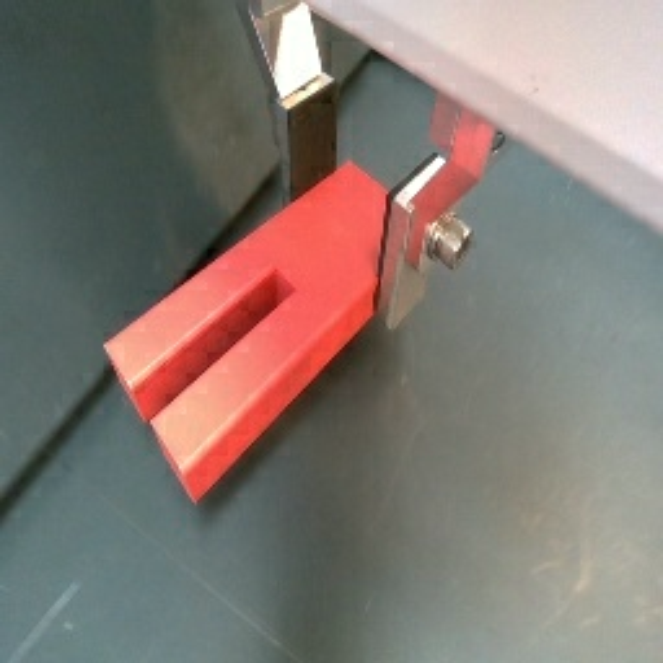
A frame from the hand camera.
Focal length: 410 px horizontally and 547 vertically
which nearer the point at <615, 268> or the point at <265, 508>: point at <265, 508>
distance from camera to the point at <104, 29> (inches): 5.6
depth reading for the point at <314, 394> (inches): 5.7
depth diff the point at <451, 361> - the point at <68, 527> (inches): 1.4
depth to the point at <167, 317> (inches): 4.8
